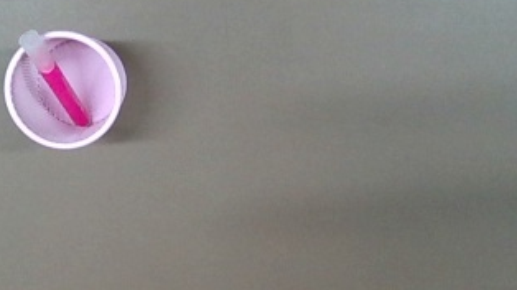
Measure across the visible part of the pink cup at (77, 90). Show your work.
Actual size ≈ 9.5 cm
Opposite edges: (7, 90), (125, 90)
Size in the image = 125 - 7 = 118 px
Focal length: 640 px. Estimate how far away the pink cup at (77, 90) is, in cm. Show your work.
Distance from the camera = focal length × actual size / size in the image = 640 × 9.5 / 118 = 51.5 cm
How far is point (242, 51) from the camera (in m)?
0.578
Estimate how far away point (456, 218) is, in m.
0.617
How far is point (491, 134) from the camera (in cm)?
59.9
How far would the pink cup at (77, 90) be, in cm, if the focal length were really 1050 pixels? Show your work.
Distance from the camera = focal length × actual size / size in the image = 1050 × 9.5 / 118 = 84.5 cm
